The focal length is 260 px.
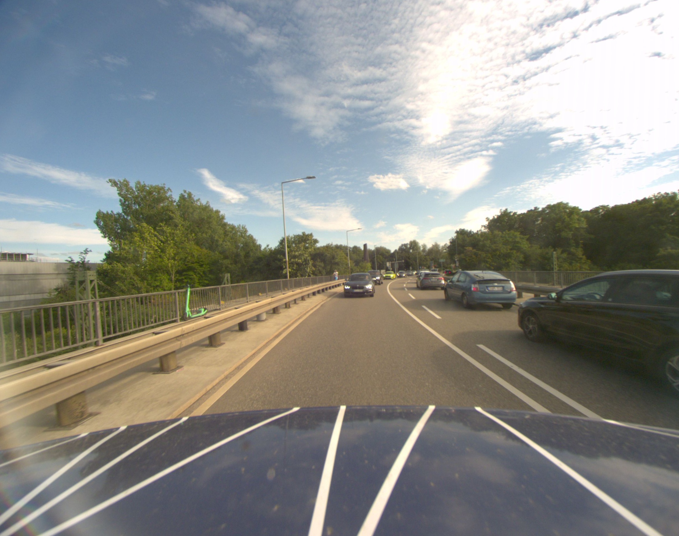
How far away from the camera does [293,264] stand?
4416 cm

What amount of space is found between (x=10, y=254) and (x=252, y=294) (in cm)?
10447

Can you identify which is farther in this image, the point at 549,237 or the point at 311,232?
the point at 549,237

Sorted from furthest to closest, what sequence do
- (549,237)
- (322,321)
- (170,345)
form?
(549,237) → (322,321) → (170,345)

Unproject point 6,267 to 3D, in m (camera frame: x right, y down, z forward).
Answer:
(-86.18, -0.09, 69.20)

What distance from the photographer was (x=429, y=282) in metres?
19.3

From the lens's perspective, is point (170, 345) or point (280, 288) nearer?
point (170, 345)

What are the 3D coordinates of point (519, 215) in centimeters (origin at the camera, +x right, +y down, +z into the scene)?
(4639, -1332, 6738)

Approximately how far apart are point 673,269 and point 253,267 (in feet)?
227

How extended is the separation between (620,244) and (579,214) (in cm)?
992

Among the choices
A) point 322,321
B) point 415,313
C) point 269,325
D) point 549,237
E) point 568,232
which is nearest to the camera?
point 269,325

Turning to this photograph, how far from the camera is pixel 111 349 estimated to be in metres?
5.85

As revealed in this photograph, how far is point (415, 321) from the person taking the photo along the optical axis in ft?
27.9

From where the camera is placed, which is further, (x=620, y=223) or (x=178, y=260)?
(x=620, y=223)

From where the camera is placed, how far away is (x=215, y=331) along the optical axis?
494 cm

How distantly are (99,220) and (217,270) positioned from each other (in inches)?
1324

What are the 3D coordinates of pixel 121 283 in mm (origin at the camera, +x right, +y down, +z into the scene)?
(-30389, 2253, 36895)

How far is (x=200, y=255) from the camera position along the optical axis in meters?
50.5

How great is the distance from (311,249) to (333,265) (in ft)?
15.9

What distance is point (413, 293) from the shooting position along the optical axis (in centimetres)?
1820

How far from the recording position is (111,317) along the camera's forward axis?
600 centimetres

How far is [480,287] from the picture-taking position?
30.3 feet

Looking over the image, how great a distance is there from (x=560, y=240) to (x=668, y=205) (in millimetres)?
18135
